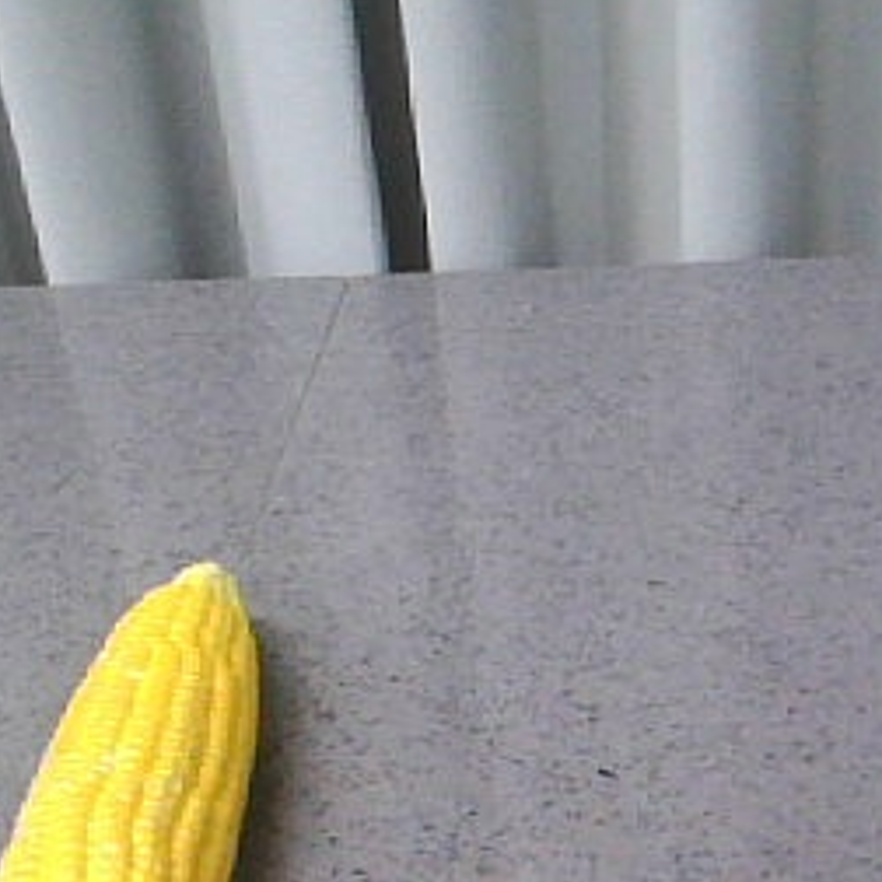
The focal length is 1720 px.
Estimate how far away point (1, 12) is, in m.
0.72
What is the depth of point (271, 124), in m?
0.74
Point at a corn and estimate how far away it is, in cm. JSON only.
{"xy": [113, 869], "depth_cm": 37.0}
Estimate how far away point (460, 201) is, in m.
0.77
